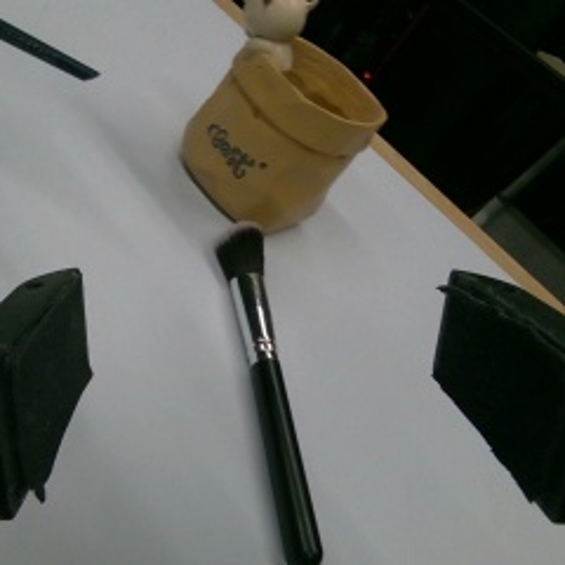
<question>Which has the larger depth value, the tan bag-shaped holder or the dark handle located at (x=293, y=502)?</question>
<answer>The tan bag-shaped holder.</answer>
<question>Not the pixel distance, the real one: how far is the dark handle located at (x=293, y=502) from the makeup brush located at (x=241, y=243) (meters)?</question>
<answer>0.115 meters.</answer>
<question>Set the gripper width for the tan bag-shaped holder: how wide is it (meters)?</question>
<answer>0.099 meters.</answer>
